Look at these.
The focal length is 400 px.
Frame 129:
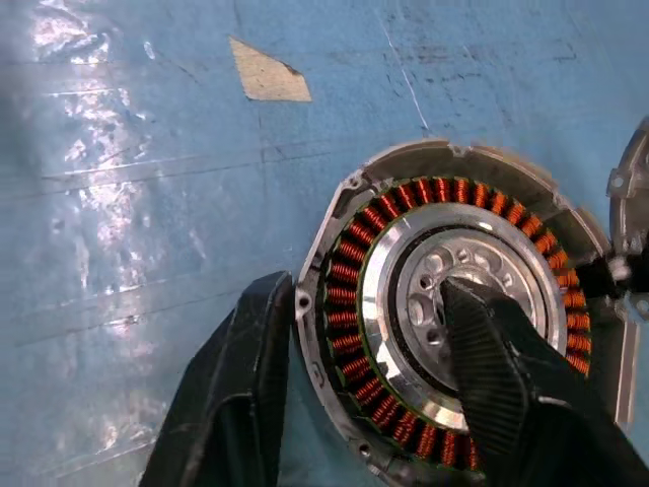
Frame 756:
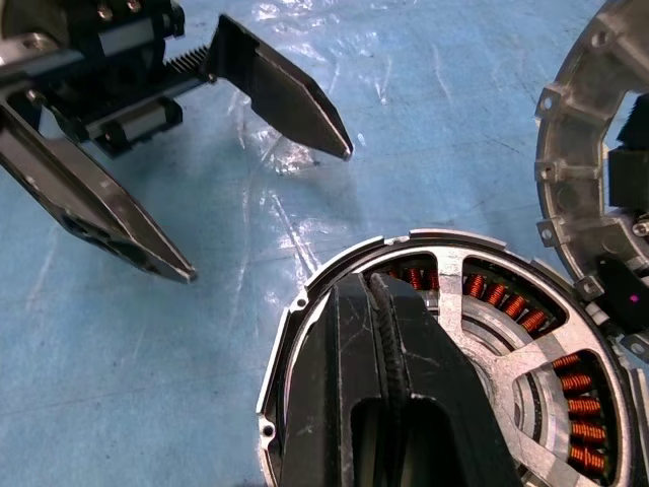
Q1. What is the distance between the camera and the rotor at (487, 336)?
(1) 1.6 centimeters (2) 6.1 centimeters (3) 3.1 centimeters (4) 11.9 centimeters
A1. 4

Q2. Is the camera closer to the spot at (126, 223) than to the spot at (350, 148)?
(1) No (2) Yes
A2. 2

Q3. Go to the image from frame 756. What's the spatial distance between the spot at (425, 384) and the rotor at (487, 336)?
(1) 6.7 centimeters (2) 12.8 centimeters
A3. 1

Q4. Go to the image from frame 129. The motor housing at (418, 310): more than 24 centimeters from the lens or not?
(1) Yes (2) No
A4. 2

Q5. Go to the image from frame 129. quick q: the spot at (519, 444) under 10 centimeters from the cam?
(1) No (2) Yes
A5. 2

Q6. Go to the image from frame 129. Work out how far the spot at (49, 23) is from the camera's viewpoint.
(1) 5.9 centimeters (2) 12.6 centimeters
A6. 2

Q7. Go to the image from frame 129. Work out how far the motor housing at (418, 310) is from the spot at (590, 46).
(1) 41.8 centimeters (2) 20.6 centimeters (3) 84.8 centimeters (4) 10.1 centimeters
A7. 2

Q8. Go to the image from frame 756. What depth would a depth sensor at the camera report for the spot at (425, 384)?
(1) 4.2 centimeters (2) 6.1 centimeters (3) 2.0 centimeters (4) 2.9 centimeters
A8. 2

